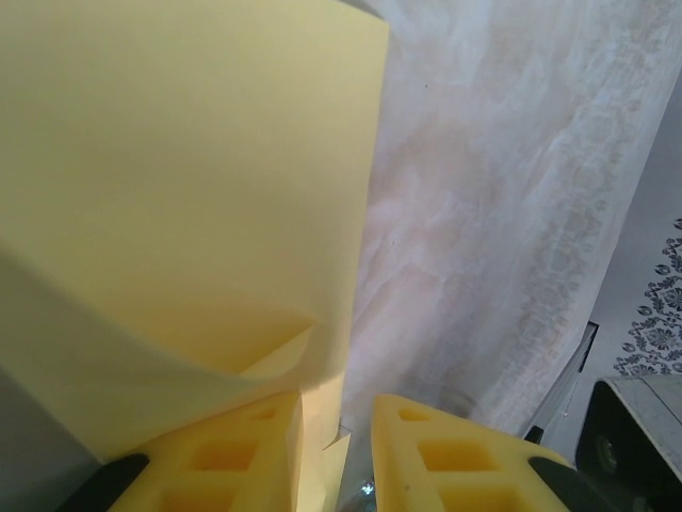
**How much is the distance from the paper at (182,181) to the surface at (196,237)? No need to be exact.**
The Euclidean distance from the paper at (182,181) to the surface at (196,237) measures 1 centimetre.

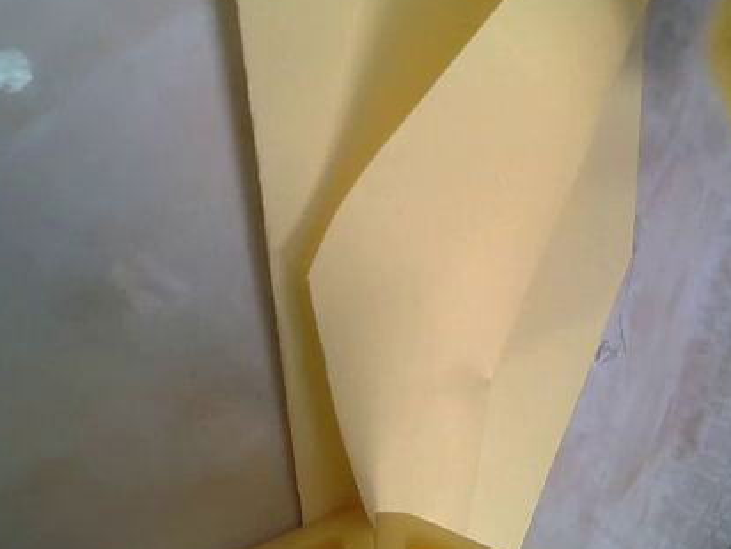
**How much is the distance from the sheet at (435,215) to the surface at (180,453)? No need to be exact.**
The Euclidean distance from the sheet at (435,215) to the surface at (180,453) measures 4 centimetres.

